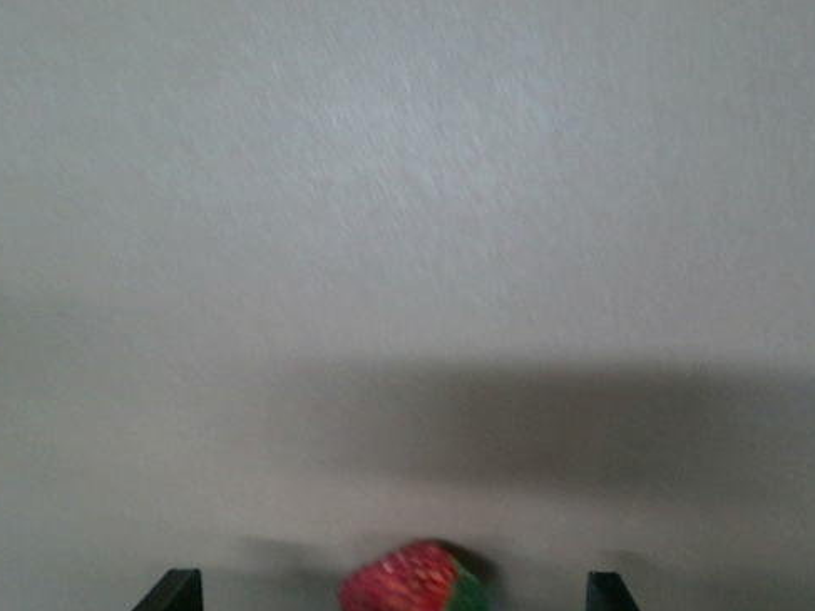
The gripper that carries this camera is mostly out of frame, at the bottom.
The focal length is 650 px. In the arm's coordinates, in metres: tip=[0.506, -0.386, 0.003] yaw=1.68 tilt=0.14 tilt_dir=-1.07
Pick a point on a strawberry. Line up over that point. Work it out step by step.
Strawberry: pixel (415, 608)
Going straight down, the gripper lands at: (396, 585)
Offset right in the picture ≈ 0.006 m
Offset up in the picture ≈ -0.002 m
Picture right, in the arm's axes = (cos(yaw), sin(yaw)) = (cos(1.68), sin(1.68)) = (-0.109, 0.994)
Picture up, in the arm's axes = (-sin(yaw), cos(yaw)) = (-0.994, -0.109)
Move = offset right * picture right + offset up * picture up = 0.006 * (-0.109, 0.994) + (-0.002) * (-0.994, -0.109) = (0.001, 0.006) m
Goal = tip + move = (0.506, -0.386) + (0.001, 0.006) = (0.507, -0.380) m
Distance to move = sqrt(0.001^2 + 0.006^2) = 0.006 m
Lined up to begin with (within 0.02 m)? 0.006 < 0.02, so yes
